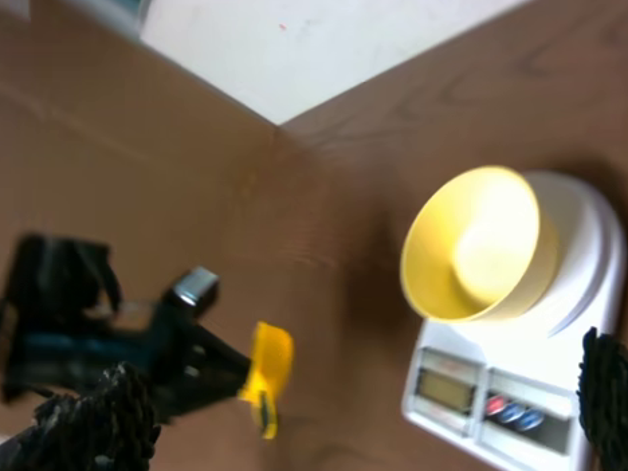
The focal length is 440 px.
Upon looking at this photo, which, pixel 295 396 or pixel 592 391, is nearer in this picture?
pixel 592 391

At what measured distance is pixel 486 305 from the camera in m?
0.319

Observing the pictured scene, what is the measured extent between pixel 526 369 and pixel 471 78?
1.193 feet

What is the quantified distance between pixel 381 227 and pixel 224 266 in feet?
1.676

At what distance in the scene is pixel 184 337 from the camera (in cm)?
37.4

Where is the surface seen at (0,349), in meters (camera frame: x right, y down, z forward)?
(-0.227, 0.083, 0.334)

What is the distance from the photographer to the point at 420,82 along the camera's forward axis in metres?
0.609

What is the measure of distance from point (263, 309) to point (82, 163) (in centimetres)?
49.9

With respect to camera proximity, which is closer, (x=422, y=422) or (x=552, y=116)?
(x=422, y=422)

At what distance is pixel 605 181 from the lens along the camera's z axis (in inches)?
12.52

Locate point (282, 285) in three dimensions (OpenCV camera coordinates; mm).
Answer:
(-48, 79, 701)

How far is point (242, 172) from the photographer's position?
3.459 ft

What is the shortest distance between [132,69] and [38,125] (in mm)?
217

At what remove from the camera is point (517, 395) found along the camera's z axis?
0.290m

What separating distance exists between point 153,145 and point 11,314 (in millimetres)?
681

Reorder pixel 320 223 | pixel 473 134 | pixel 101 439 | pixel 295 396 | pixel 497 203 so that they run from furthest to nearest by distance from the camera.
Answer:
pixel 320 223 > pixel 295 396 > pixel 473 134 > pixel 497 203 > pixel 101 439

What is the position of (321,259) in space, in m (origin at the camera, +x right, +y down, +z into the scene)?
(0.012, 0.035, 0.632)

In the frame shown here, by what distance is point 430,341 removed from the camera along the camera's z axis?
37.2 centimetres

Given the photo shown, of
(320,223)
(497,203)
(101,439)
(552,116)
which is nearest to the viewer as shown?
(101,439)

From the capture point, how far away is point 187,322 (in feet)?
1.256

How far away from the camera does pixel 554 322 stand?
10.79 inches

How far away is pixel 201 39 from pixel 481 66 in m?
0.561

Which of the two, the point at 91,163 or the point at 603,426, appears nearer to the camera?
the point at 603,426
